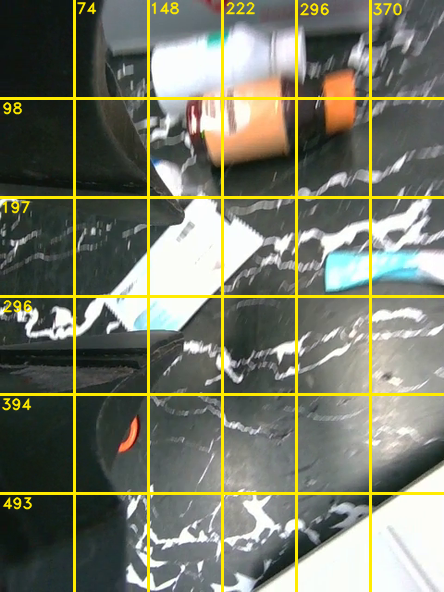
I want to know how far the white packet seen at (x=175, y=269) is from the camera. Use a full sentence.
The distance between the camera and the white packet seen at (x=175, y=269) comes out to 24.4 centimetres.
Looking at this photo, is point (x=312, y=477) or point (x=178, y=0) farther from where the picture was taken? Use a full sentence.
Depth comparison of point (x=312, y=477) and point (x=178, y=0): the farther is point (x=178, y=0).
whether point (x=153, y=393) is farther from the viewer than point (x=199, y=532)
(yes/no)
yes
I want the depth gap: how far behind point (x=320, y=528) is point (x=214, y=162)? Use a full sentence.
Relative to point (x=320, y=528), point (x=214, y=162) is further back by 5.9 centimetres.
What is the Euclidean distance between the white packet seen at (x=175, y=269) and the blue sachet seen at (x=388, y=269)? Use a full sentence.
In the real scene, the white packet seen at (x=175, y=269) and the blue sachet seen at (x=388, y=269) are separated by 13.0 centimetres, point to point.
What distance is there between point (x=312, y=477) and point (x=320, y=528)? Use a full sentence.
The direct distance between point (x=312, y=477) and point (x=320, y=528) works out to 2.3 centimetres.
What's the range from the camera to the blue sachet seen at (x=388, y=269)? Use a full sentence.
The estimated depth of the blue sachet seen at (x=388, y=269) from the camera is 19.8 centimetres.
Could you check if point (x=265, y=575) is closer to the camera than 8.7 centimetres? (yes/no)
no
